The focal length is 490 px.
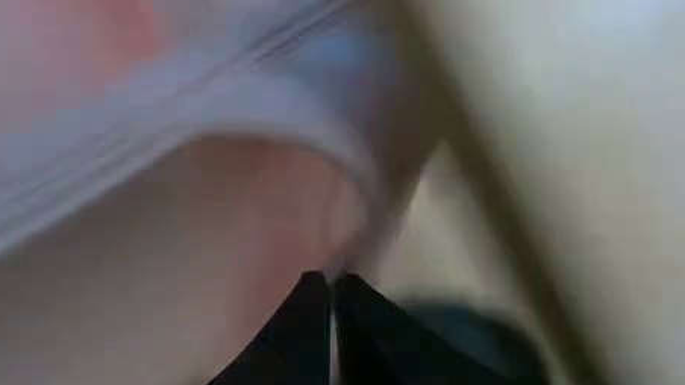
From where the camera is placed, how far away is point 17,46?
0.160 meters

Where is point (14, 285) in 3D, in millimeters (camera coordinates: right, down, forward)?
(-103, 29, 144)

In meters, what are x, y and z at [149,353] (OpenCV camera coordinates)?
(-0.065, 0.055, 0.159)

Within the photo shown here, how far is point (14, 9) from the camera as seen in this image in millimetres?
162

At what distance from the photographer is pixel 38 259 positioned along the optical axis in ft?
0.489

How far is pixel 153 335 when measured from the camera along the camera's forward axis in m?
0.161

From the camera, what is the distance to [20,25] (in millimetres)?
162

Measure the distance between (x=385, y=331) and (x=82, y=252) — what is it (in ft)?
0.398

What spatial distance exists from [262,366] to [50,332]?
4.66 inches

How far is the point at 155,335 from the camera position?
161mm

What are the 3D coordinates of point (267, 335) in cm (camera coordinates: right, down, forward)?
(-1.2, 2.2, 7.4)

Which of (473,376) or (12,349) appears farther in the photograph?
(12,349)

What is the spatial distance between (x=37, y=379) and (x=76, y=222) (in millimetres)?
51

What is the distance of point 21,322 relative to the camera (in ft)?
0.471

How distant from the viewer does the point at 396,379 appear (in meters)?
0.064

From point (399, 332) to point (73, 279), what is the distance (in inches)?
4.86

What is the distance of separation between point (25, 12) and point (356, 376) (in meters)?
0.167

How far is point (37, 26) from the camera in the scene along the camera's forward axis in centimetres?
16.4
